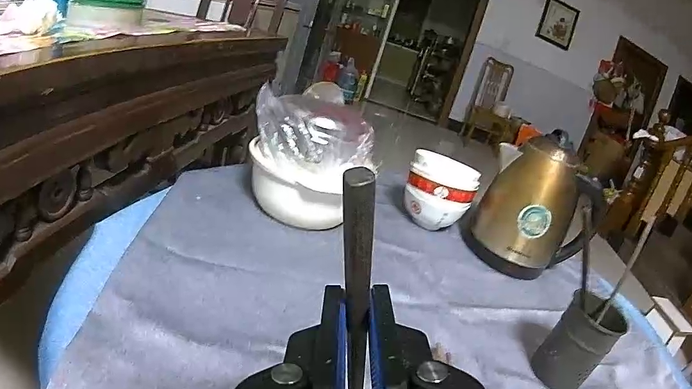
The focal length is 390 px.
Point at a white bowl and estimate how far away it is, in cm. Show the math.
Location: (434, 213)
Edge pixels: (404, 202), (457, 219)
Size in the image = sqrt((457 - 404)^2 + (219 - 202)^2) = 56 px
Real size: about 9.1 cm
Depth = focal length * real size / size in the image = 390 * 9.1 / 56 = 63.4 cm
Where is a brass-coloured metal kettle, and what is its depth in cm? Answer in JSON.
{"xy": [519, 222], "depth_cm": 55.5}
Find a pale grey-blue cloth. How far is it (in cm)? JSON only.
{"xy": [202, 303], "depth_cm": 35.5}
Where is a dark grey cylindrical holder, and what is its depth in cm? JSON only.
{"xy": [576, 347], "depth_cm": 34.5}
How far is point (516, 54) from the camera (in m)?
4.29
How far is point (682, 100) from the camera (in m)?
4.01
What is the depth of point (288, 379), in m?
0.07
